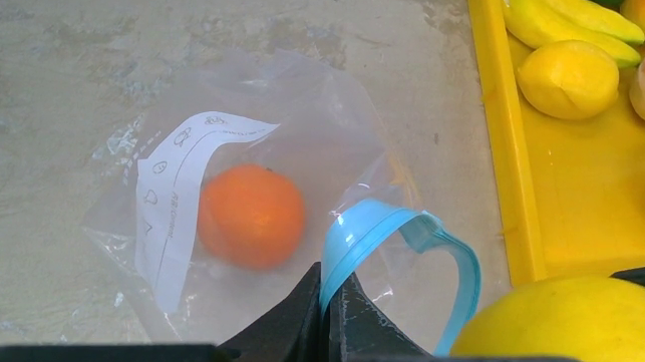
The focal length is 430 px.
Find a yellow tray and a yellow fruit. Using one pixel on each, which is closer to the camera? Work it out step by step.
Yellow tray: at (578, 170), depth ≈ 40.3 cm
Yellow fruit: at (569, 75), depth ≈ 36.4 cm
Comparison: 36.4 < 40.3
Closer: yellow fruit
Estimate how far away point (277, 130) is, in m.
0.37
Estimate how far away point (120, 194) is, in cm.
33.6
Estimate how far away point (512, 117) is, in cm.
33.7
